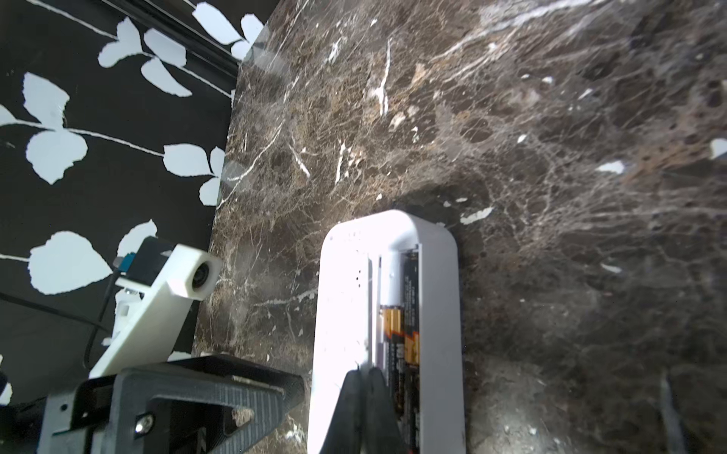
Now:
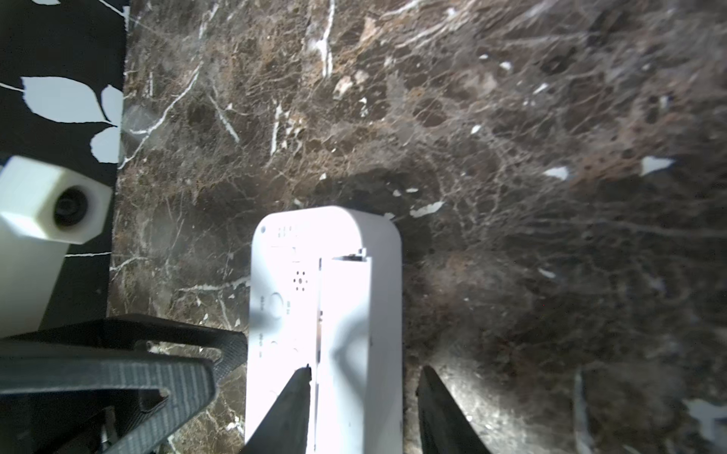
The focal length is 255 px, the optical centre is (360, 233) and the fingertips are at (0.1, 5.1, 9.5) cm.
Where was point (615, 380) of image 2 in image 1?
[714, 387]
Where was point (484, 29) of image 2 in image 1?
[524, 54]
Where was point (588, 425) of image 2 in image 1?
[684, 441]
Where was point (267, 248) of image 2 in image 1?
[334, 254]
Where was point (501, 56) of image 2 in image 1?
[542, 72]
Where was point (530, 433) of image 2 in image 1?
[610, 451]
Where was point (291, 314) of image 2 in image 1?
[350, 311]
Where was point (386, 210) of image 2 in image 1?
[437, 220]
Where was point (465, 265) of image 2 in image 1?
[519, 266]
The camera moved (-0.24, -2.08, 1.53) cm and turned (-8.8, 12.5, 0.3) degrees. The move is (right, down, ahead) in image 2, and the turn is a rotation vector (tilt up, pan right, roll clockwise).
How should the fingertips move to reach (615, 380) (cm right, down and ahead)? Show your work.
Same point in image 1: (714, 387)
Lens distortion: small
With the camera's turn undone = (714, 387) rotated by (8.8, -12.5, -0.3) degrees = (573, 311)
Parallax in y = 311 - 380 = -69 px
Pixels from centre = 311 - 233 = 78 px
Depth = (focal length * move down - pixels from centre * move ahead) / parallax = (255 * (-2.08) - 78 * 1.53) / (-69) = (-530.4 - 119.34) / (-69) = -649.74 / (-69) = 9.4 cm
Right of the camera ≈ 9.5 cm
Down from the camera ≈ 5.1 cm
From the fingertips = (right, down, depth) - fingertips = (9.5, 5.1, 9.4) - (0.1, 5.1, 9.5) = (9.4, 0.0, -0.1) cm
If I closed now, would that point be between the fingertips? no
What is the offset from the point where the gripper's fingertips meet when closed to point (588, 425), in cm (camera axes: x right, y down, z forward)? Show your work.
Same point in image 1: (684, 441)
Lens distortion: small
With the camera's turn undone = (684, 441) rotated by (8.8, -12.5, -0.3) degrees = (550, 350)
Parallax in y = 350 - 425 = -75 px
Pixels from centre = 350 - 233 = 117 px
Depth = (focal length * move down - pixels from centre * move ahead) / parallax = (255 * (-2.08) - 117 * 1.53) / (-75) = (-530.4 - 179.01) / (-75) = -709.41 / (-75) = 9.5 cm
Right of the camera ≈ 8.5 cm
Down from the camera ≈ 6.7 cm
From the fingertips = (right, down, depth) - fingertips = (8.5, 6.7, 9.5) - (0.1, 5.1, 9.5) = (8.4, 1.6, 0.0) cm
If I closed now, would that point be between the fingertips? no
